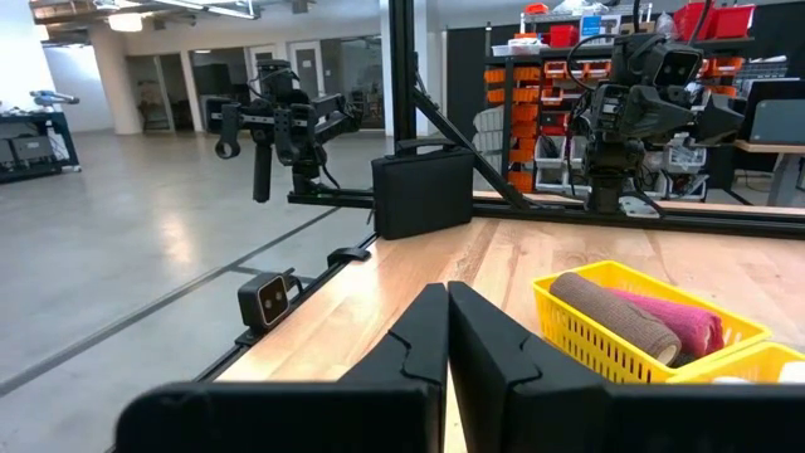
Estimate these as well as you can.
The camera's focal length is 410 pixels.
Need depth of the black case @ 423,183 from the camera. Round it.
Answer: 27 in
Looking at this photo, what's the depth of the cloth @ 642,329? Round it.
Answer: 13 in
